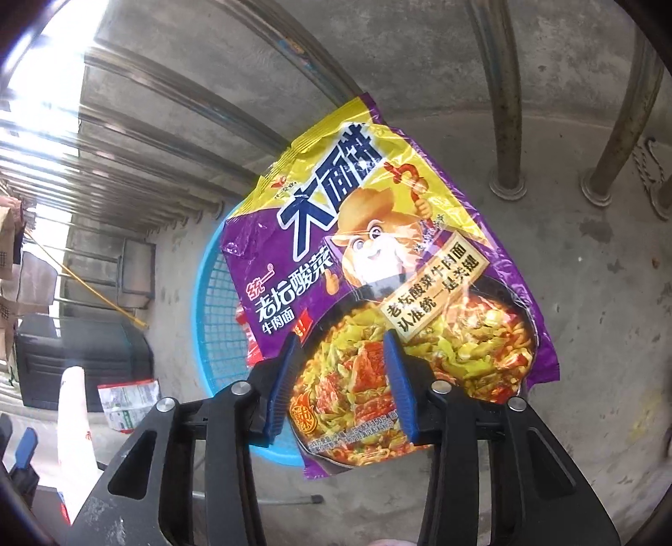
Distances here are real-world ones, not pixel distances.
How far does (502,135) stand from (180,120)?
0.62 m

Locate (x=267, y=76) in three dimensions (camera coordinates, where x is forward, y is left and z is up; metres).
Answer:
(0.317, 0.122, 0.334)

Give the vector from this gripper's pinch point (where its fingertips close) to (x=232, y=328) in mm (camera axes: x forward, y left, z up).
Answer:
(162, 134, -24)

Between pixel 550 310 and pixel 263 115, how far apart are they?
0.59 meters

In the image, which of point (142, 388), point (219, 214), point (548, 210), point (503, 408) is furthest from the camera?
point (142, 388)

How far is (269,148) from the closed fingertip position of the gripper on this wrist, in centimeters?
28.3

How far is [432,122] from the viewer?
36.7 cm

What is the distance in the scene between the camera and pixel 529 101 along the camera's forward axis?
25.1 cm

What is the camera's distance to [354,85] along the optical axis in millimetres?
194

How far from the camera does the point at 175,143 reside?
302mm

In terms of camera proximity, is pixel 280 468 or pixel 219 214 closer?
pixel 280 468

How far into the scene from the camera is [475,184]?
32.5 cm

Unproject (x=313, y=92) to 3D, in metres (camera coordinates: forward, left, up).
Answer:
(0.355, 0.048, 0.316)

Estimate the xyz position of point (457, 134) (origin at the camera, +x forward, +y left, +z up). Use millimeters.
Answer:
(342, -187, 235)

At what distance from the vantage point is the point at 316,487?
39.5 cm

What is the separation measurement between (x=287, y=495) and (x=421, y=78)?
0.84 metres

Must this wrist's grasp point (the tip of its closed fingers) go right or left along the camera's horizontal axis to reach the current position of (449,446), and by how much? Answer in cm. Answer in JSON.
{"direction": "right", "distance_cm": 2.5}

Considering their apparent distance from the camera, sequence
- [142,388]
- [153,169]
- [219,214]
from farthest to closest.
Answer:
1. [142,388]
2. [219,214]
3. [153,169]

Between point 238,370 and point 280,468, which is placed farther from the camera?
point 280,468

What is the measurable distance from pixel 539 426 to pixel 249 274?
0.18m

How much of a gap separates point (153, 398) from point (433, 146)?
4.509ft

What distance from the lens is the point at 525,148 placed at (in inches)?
11.01

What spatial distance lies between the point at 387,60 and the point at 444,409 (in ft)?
1.33

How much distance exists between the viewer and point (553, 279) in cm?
25.2

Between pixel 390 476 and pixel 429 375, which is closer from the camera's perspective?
pixel 429 375

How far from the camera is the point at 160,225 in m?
1.06

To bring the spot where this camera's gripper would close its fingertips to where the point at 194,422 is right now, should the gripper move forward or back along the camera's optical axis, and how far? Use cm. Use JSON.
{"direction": "back", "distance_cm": 7.0}
